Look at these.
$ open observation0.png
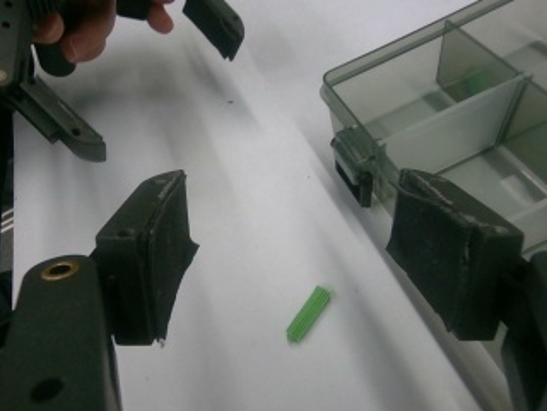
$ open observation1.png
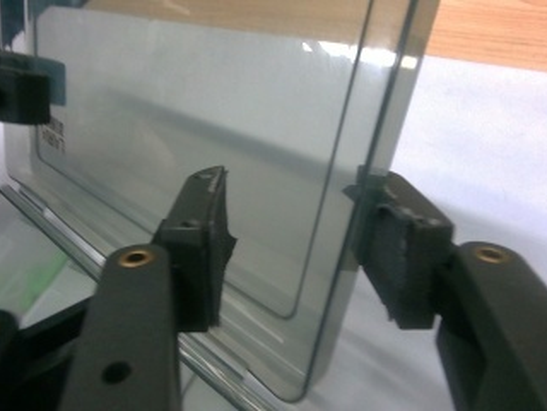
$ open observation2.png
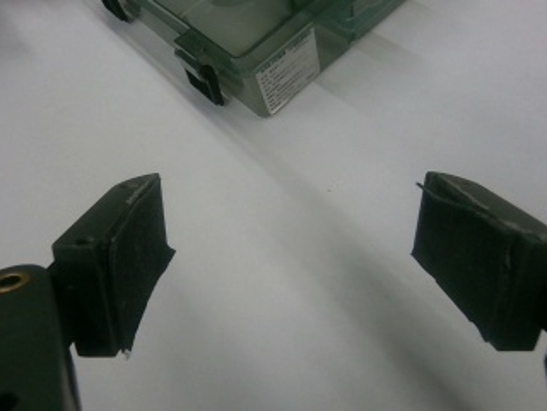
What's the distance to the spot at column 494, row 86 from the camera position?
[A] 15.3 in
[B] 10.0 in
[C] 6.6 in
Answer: [C]
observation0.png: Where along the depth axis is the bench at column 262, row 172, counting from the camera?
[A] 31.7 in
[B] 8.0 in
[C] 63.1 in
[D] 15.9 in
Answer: [B]
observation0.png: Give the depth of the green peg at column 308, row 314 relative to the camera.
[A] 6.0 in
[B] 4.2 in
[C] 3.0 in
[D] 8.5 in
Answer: [A]
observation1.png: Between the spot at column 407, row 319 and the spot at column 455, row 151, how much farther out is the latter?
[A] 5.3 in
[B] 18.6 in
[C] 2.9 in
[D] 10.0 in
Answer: [C]
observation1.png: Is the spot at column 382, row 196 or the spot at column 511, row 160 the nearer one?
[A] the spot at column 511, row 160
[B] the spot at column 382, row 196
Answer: [B]
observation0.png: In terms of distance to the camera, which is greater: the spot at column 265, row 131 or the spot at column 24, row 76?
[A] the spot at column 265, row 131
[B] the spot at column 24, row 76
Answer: [A]
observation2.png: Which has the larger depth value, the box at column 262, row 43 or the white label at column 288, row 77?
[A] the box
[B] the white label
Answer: [B]
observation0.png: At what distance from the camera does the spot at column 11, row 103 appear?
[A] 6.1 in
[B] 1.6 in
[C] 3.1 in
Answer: [A]
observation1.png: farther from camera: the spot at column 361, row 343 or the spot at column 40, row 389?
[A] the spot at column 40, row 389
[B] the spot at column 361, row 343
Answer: [B]
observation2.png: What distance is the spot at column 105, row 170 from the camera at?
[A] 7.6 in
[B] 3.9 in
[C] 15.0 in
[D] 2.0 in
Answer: [A]
